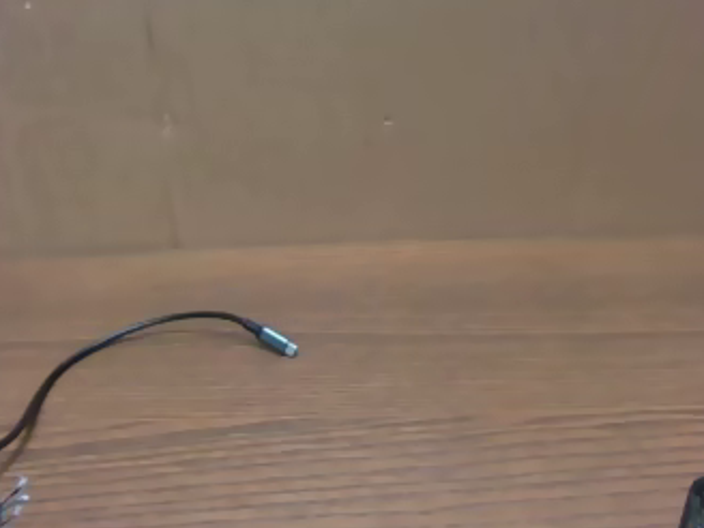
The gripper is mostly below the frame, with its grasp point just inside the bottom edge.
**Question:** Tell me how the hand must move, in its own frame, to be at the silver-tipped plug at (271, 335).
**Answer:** left by 0.052 metres / down by 0.177 metres / forward by 0.338 metres

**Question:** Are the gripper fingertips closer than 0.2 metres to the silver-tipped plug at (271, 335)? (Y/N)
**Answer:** N

